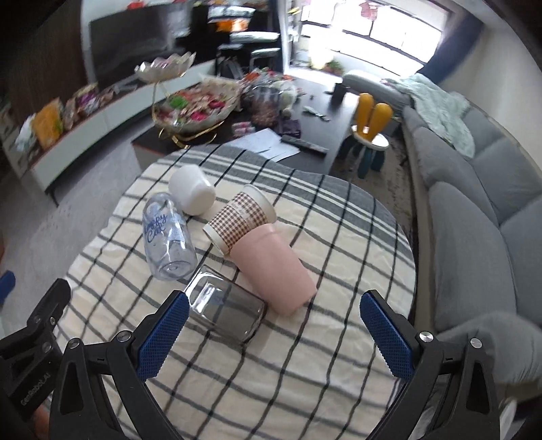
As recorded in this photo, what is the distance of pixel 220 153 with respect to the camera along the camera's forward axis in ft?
1.44

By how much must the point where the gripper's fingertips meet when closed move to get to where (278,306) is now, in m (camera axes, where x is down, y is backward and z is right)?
(0.050, -0.105, 0.004)

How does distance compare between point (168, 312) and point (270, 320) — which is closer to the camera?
point (168, 312)

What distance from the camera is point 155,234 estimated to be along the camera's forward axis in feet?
0.78

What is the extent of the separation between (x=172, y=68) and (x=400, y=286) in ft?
2.52

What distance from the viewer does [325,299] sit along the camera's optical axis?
0.947 ft

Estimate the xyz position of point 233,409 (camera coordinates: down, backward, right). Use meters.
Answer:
(0.222, -0.190, -0.051)

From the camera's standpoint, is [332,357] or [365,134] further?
[365,134]

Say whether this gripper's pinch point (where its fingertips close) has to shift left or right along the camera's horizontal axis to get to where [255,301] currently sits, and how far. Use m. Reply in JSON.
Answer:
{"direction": "left", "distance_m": 0.022}

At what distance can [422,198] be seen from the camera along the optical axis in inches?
35.35

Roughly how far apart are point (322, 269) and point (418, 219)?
2.909 ft

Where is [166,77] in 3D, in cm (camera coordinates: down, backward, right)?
(-46.1, -42.8, -31.9)

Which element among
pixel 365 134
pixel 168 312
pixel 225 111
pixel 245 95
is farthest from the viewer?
pixel 365 134

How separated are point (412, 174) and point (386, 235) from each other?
3.636ft

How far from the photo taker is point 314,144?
66.7 cm

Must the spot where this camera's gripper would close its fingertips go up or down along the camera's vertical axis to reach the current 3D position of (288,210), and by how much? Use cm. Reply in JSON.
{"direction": "up", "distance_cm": 7.6}

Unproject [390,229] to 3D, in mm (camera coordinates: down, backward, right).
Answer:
(-7, -374, 234)

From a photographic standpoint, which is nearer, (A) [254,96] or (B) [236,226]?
(B) [236,226]

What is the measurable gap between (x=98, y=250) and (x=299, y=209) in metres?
0.38

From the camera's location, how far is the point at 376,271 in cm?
32.1

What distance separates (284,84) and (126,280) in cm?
95.0

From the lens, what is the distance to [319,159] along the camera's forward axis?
61.5cm

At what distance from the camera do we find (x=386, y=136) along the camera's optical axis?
174.3 cm

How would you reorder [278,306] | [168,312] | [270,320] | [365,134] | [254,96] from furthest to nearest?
[365,134] > [254,96] > [270,320] > [278,306] > [168,312]

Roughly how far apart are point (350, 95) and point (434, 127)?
0.74 m

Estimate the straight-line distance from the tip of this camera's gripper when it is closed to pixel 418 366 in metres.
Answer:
0.10

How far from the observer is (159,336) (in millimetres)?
72
